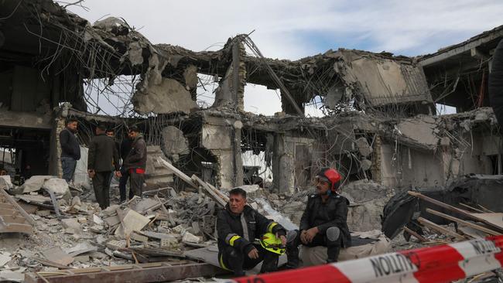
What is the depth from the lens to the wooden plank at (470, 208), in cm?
572.7
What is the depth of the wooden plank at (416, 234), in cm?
603.5
